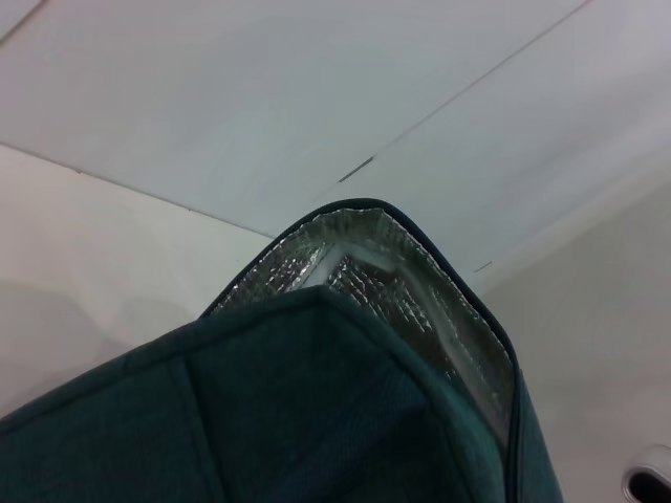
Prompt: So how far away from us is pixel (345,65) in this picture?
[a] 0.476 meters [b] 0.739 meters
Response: [a]

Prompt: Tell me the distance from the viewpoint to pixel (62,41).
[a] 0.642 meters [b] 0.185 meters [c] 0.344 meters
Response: [c]

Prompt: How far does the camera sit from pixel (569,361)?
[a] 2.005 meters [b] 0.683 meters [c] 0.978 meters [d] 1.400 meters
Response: [d]

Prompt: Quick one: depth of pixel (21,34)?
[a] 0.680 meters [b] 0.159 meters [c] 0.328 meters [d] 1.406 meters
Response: [c]

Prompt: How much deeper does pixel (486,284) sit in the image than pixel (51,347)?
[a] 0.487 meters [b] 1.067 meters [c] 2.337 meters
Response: [b]

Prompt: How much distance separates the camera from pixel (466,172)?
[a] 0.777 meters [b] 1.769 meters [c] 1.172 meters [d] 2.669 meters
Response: [a]

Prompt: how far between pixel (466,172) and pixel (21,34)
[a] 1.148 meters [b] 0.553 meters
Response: [b]

